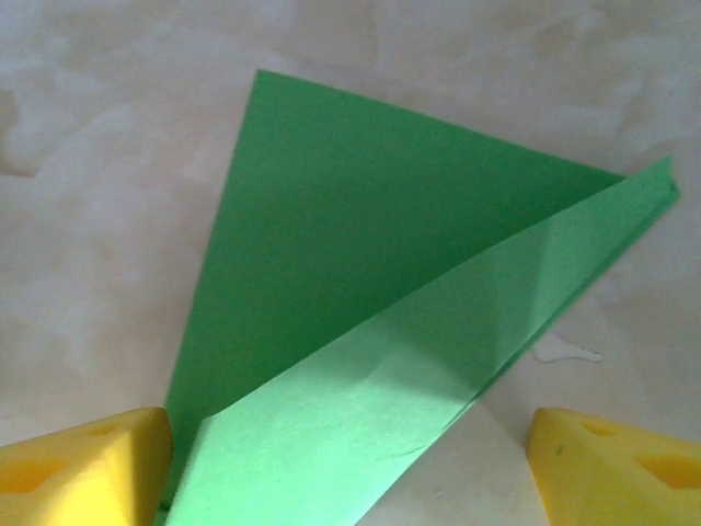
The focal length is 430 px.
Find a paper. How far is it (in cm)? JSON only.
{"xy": [362, 203], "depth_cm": 9.8}
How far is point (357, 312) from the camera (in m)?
0.097
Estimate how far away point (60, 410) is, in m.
0.113
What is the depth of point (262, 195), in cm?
10.2
